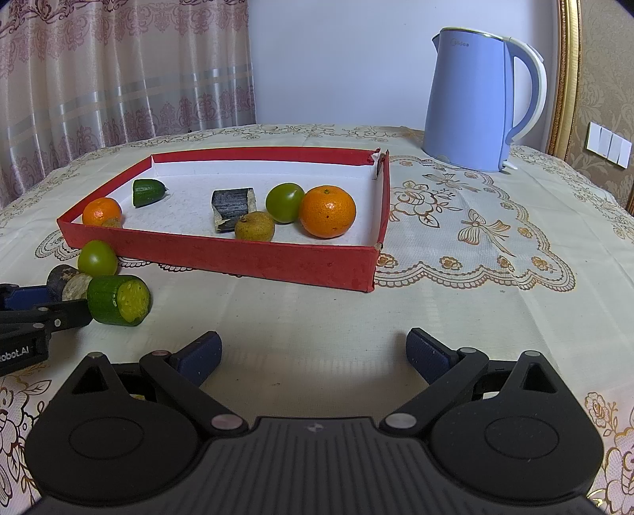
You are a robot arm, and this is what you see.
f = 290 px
| the spot at pixel 448,227 camera range | 25.0 cm |
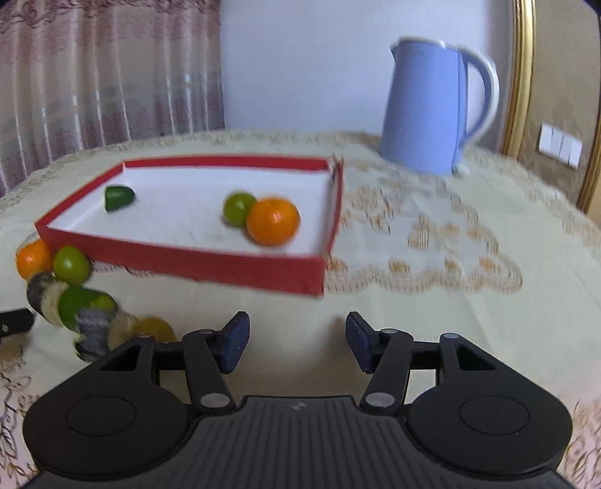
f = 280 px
| the spot at pixel 514,352 camera range | 14.1 cm |
